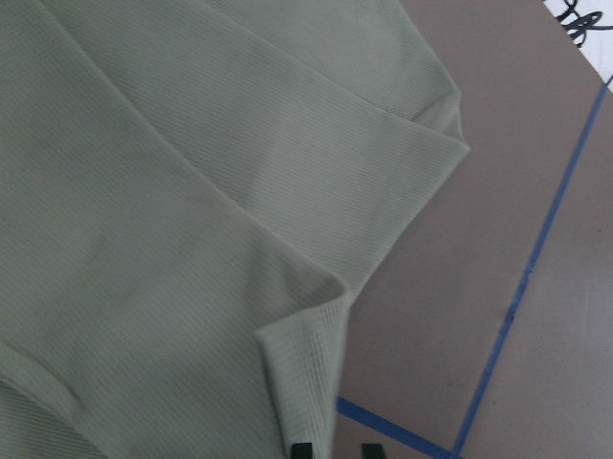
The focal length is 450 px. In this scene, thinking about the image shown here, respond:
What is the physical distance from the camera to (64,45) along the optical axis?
0.231m

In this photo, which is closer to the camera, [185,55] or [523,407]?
[185,55]

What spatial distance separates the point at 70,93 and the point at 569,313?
453 millimetres

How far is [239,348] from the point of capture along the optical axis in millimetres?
251

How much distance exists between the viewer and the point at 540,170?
0.413 meters

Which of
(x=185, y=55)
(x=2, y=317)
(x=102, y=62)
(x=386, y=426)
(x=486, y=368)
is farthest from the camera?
(x=486, y=368)

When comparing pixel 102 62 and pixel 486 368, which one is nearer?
pixel 102 62

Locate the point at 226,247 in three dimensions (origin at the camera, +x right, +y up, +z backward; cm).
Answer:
(-4.9, -0.9, -27.0)

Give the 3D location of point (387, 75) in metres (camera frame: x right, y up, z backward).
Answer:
(0.060, 0.117, -0.332)

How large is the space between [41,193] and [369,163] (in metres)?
0.207

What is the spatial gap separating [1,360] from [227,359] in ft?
0.361

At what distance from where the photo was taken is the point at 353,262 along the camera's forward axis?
314 mm

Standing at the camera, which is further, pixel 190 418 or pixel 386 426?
pixel 386 426

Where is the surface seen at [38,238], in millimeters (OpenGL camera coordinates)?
(-136, -3, -225)

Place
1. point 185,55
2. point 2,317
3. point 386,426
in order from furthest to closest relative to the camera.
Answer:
point 386,426, point 185,55, point 2,317

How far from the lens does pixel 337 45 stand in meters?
0.311

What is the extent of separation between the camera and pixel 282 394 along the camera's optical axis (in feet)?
0.699

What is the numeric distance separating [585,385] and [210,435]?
392 mm

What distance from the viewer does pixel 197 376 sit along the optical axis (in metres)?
0.243

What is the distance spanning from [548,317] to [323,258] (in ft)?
0.820

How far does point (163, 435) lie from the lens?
0.765 feet

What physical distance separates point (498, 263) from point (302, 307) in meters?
0.203

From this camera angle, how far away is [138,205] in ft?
0.813
